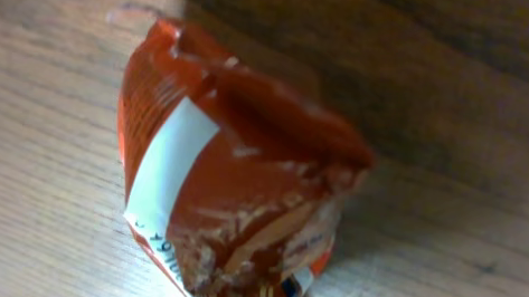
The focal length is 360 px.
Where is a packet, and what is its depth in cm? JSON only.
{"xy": [248, 161], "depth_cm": 5.9}
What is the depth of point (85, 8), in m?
0.074
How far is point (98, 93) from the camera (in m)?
0.084
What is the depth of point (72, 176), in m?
0.100
